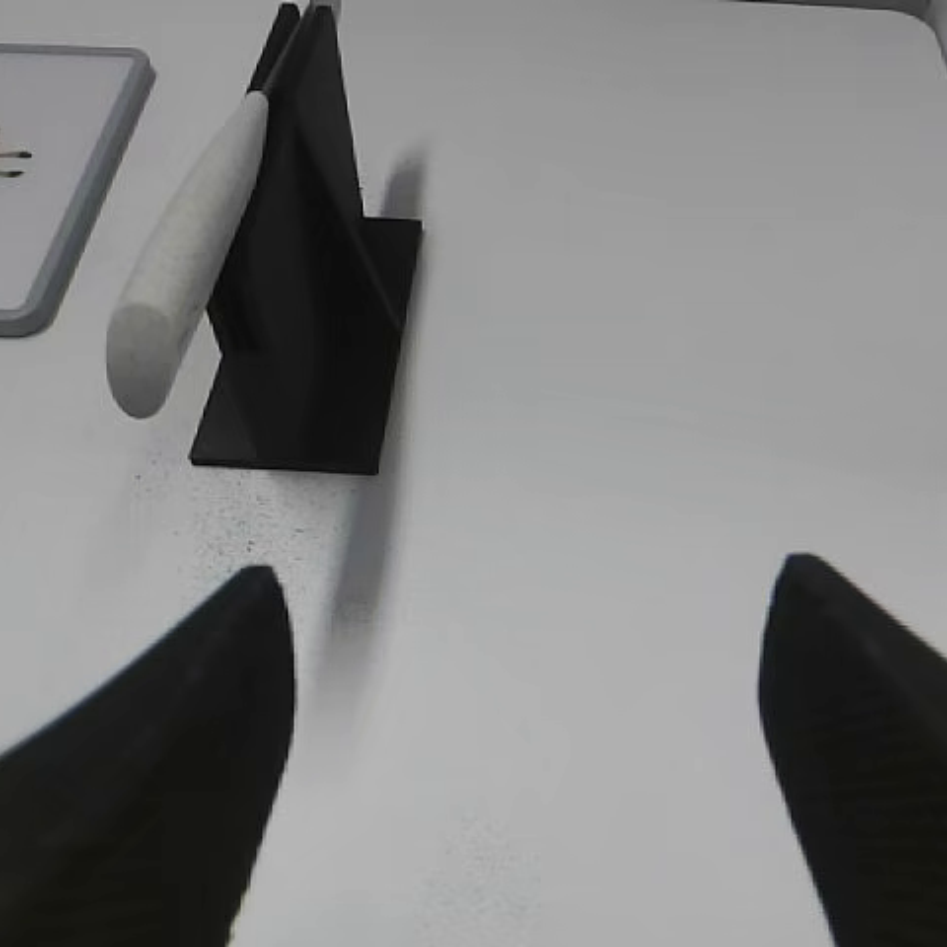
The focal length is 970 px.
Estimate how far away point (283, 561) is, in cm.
38.1
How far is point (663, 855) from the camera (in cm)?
32.0
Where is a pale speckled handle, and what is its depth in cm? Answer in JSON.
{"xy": [160, 304], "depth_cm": 25.6}
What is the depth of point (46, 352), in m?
0.44
